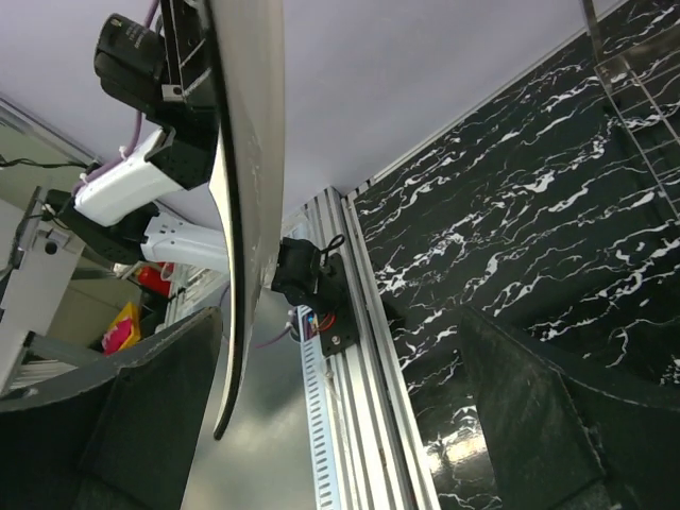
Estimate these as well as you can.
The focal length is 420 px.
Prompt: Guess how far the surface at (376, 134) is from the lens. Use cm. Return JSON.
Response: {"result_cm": 85.8}

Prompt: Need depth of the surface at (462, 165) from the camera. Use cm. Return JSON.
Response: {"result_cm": 70.7}

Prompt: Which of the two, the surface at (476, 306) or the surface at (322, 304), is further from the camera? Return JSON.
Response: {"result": "surface at (322, 304)"}

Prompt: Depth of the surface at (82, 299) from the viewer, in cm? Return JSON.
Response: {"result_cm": 259.0}

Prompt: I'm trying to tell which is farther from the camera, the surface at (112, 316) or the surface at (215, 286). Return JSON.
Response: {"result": "surface at (112, 316)"}

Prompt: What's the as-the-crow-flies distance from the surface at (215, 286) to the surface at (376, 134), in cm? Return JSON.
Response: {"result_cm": 53.6}

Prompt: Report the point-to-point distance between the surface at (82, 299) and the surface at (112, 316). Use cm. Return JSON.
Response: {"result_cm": 21.3}

